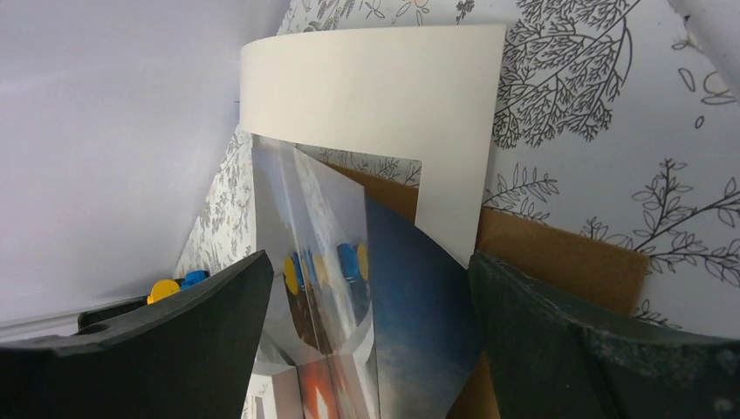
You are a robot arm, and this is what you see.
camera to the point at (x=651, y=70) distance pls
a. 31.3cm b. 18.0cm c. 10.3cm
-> c. 10.3cm
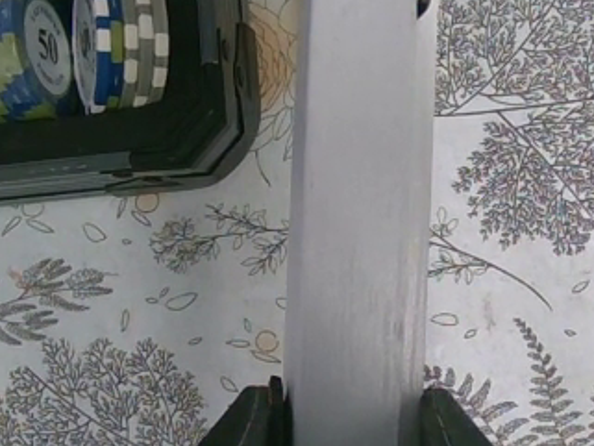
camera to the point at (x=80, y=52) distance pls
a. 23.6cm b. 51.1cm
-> a. 23.6cm
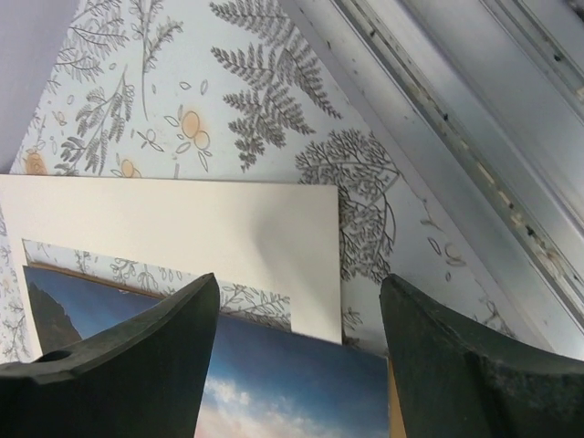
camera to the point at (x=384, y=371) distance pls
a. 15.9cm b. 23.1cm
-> a. 15.9cm
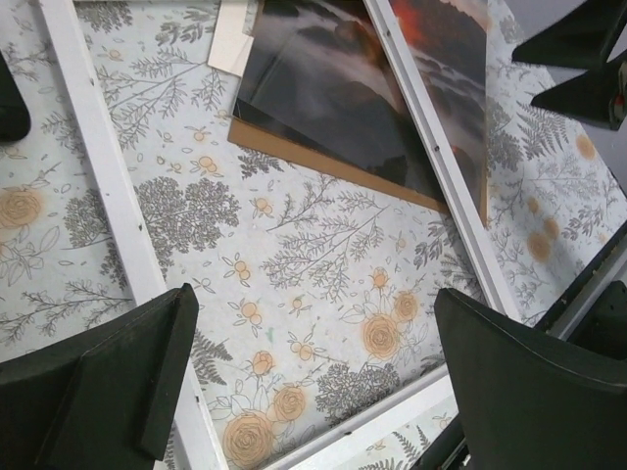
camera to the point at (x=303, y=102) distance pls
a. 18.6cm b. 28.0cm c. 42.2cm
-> c. 42.2cm
